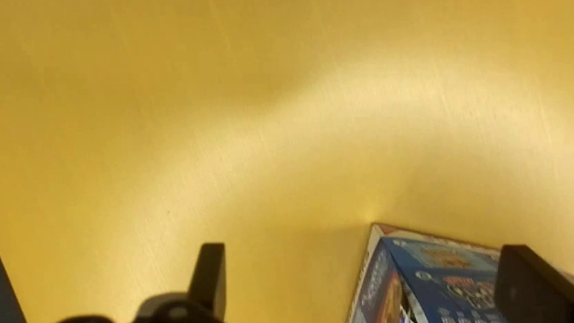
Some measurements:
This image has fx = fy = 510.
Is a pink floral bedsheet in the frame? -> no
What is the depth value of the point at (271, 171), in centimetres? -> 60.3
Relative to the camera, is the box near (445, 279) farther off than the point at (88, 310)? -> no
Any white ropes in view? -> no
